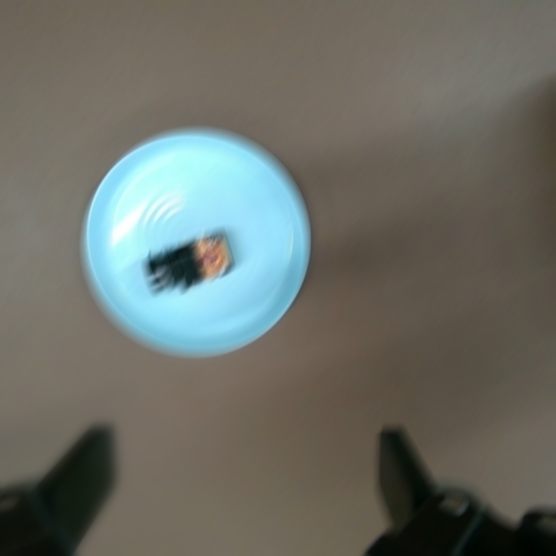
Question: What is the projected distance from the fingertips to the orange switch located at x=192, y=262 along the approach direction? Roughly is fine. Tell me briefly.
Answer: 209 millimetres.

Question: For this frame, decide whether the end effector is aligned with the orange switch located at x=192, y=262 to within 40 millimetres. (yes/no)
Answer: No

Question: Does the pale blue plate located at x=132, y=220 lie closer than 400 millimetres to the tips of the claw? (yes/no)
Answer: Yes

